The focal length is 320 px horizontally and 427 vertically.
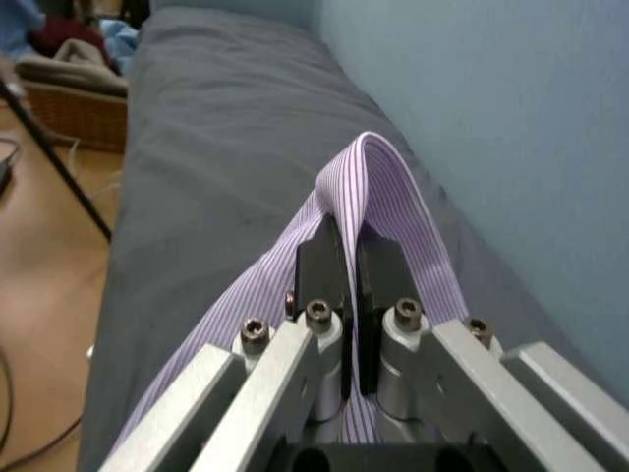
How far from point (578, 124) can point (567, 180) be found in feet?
0.19

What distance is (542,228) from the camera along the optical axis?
493 millimetres

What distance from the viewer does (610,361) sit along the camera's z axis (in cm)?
41.7

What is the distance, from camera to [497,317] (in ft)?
1.41

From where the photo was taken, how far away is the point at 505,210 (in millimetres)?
546

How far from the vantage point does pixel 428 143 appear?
70.4cm

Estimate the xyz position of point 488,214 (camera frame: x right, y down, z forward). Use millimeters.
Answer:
(321, -31, 575)

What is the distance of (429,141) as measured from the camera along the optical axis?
701mm

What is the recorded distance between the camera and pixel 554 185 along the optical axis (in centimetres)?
47.2

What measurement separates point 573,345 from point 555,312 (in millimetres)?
40

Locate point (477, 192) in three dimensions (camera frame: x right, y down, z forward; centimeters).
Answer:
(31.0, -6.4, 59.6)

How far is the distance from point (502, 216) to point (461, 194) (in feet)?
0.30

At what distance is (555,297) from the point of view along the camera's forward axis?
0.47 meters
